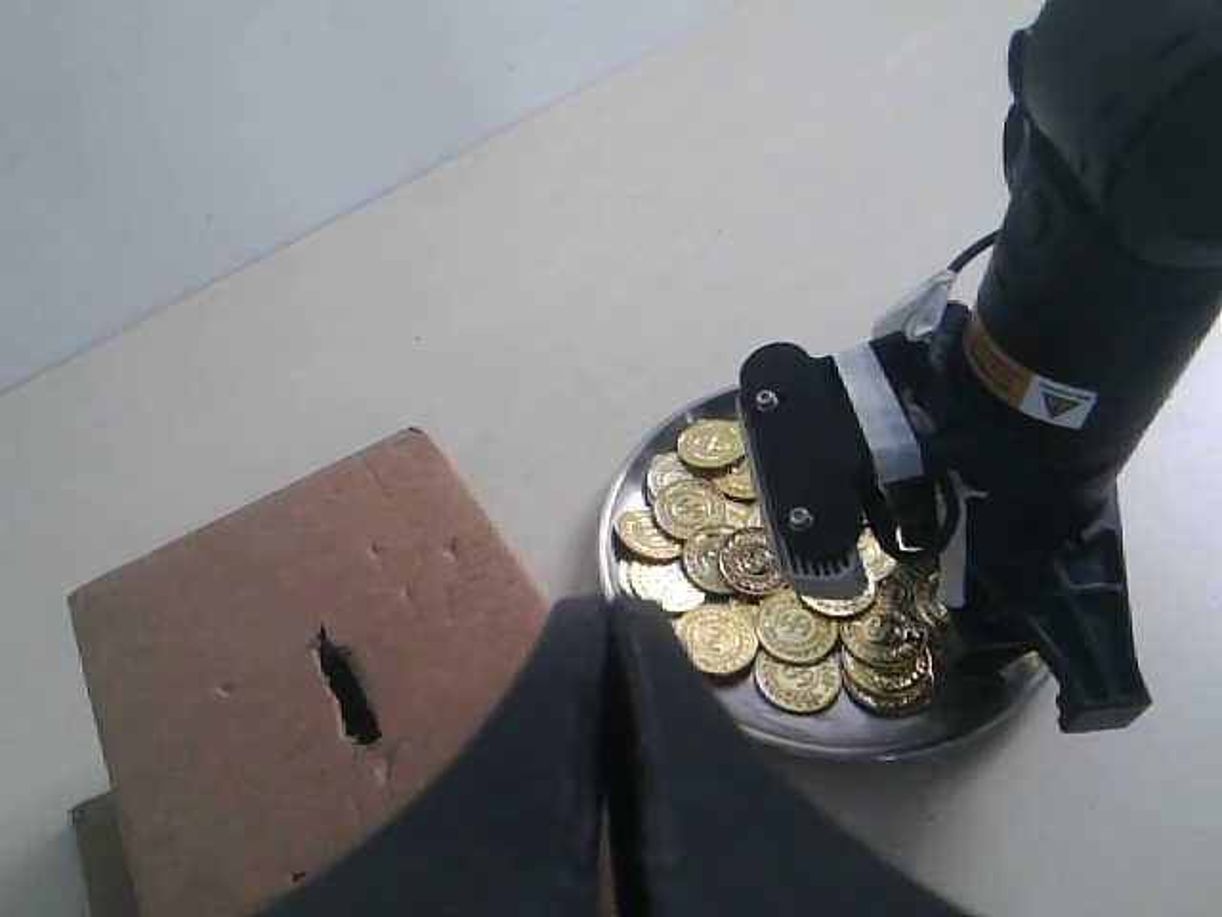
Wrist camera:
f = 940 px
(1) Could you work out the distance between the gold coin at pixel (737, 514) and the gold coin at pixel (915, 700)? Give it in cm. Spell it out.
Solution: Eleven centimetres
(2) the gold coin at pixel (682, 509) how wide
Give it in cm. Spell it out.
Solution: Three centimetres
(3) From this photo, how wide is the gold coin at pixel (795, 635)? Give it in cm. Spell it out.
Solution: Three centimetres
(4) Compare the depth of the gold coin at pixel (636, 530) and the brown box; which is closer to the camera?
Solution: The brown box
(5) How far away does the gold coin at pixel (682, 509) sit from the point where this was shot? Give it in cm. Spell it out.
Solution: Forty-four centimetres
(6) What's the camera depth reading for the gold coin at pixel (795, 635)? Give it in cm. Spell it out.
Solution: Thirty-nine centimetres
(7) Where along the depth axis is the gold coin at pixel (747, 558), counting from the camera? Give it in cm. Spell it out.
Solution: Forty-two centimetres
